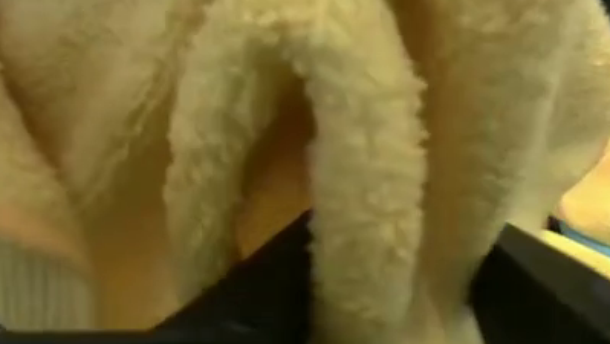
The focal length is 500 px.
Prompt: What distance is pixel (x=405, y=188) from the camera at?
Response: 2.7 inches.

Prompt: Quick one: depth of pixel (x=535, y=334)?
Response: 2.8 inches.

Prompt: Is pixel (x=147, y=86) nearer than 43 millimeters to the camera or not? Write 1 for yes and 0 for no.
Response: 0

